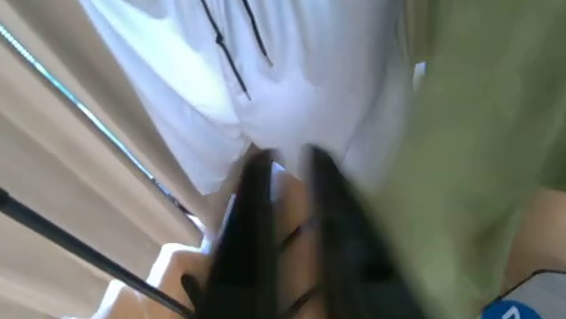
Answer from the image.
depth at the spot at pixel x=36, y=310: 108.9 cm
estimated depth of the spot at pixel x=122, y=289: 121.6 cm
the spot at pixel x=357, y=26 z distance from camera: 43.5 cm
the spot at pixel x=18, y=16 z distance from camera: 60.2 cm
